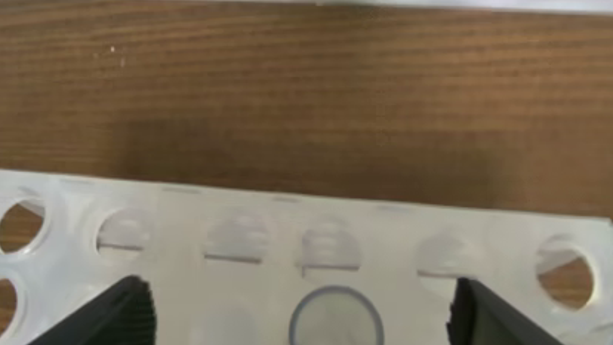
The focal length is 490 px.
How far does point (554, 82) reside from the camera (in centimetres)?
25.4

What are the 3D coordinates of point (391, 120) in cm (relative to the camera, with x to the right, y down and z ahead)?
(4.3, -2.7, 24.7)

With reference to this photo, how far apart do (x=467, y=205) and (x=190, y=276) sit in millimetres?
145

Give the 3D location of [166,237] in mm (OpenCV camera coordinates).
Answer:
(-39, 18, 136)

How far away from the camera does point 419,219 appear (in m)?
0.133

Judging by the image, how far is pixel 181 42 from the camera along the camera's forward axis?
271mm

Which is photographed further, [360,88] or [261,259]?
[360,88]

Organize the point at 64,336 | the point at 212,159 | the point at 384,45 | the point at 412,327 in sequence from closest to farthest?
the point at 64,336, the point at 412,327, the point at 212,159, the point at 384,45

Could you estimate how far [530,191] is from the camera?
23.2cm

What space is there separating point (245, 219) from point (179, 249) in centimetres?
2.0

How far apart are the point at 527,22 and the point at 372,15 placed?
8.6 centimetres

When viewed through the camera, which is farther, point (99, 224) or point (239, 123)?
point (239, 123)

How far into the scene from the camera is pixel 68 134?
0.252 metres

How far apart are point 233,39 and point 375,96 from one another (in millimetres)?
86

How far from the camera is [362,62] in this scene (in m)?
0.261

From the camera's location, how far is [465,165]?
0.238m

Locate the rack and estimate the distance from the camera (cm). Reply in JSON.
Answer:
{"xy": [271, 276], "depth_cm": 13.4}

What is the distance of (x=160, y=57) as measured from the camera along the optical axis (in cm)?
26.8
